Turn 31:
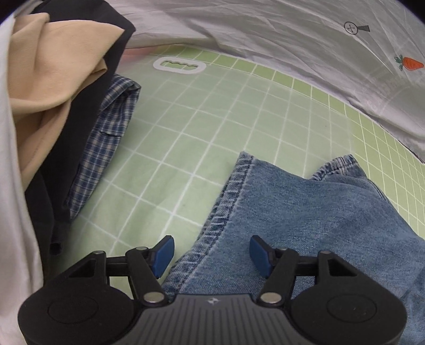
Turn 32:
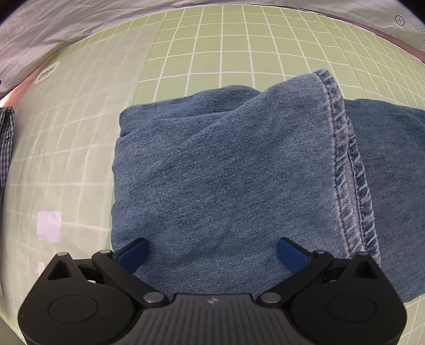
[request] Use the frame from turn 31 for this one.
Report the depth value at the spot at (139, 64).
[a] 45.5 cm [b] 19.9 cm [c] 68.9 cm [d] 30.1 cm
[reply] d
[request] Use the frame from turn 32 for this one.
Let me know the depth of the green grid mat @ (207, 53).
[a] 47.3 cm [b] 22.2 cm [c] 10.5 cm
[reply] b
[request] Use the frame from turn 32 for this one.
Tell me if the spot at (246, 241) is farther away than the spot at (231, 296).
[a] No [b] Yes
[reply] b
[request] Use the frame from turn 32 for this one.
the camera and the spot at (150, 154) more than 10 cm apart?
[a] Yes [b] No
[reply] a
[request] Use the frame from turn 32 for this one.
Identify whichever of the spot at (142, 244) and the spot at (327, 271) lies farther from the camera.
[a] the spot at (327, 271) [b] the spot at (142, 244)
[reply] b
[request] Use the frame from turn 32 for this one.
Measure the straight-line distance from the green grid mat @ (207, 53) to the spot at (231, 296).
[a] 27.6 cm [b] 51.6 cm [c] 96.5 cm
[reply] a
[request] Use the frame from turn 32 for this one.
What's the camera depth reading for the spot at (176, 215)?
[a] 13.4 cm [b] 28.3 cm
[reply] a
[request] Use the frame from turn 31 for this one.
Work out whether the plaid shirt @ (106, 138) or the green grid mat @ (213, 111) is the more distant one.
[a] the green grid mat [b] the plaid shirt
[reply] a
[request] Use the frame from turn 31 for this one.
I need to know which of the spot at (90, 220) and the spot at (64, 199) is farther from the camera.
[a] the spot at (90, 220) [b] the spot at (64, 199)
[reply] a
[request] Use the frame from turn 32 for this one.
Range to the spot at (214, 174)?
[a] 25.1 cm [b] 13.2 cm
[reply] b
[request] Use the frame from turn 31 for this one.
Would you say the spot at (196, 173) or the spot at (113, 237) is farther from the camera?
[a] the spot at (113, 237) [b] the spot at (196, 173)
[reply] b
